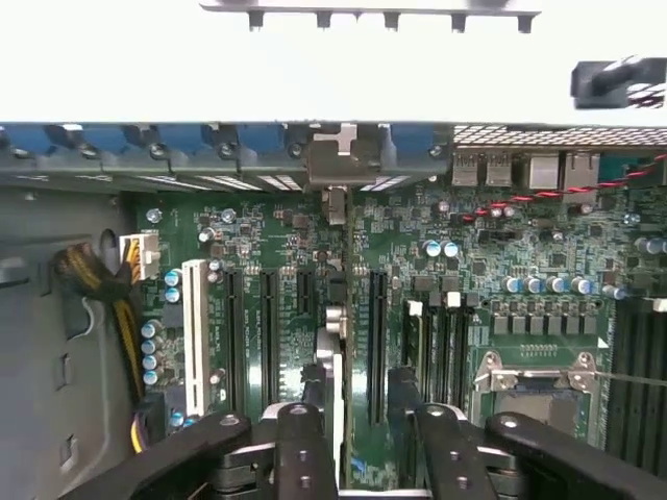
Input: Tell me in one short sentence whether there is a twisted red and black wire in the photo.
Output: Yes, a twisted red and black wire is at the upper right.
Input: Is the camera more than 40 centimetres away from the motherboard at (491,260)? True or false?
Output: False.
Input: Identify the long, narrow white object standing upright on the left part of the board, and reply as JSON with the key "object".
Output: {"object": "expansion slot"}
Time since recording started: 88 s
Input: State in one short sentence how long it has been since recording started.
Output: It has been 88 s since recording started.
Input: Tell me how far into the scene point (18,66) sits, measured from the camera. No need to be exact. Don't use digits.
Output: Eight centimetres.
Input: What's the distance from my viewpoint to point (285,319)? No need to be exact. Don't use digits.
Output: Twenty-four centimetres.
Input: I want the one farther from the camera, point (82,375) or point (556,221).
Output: Point (556,221).
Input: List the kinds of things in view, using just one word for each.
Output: Motherboard, gripper, slots, capacitors, wires, ports, chassis
